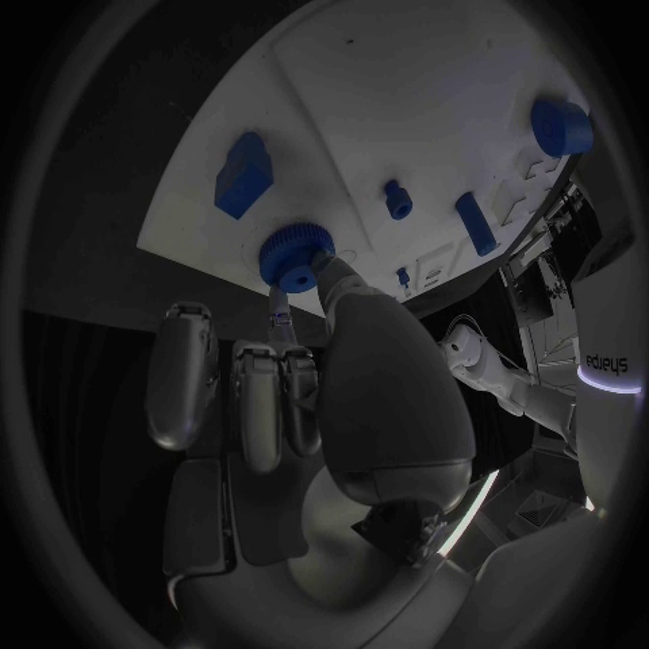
How far does the camera sit from the spot at (257, 315)?
Options: 15.8 cm | 22.8 cm | 32.9 cm | 47.5 cm
22.8 cm
Find the distance between the spot at (257, 281) and the camera.
Options: 15.9 cm | 32.7 cm
15.9 cm
What depth does the camera see the spot at (196, 145) at?
Options: 2.0 cm | 3.3 cm | 5.3 cm | 8.5 cm
5.3 cm
Which object has the greater depth, the spot at (421, 269) or the spot at (277, 204)?
Options: the spot at (421, 269) | the spot at (277, 204)
the spot at (421, 269)
What depth would a depth sensor at the camera report for the spot at (327, 245)?
Options: 1.5 cm | 12.4 cm | 3.0 cm | 6.1 cm
12.4 cm
How far back from the lens is the spot at (395, 238)?
Options: 5.1 cm | 20.8 cm | 8.1 cm | 13.0 cm
13.0 cm
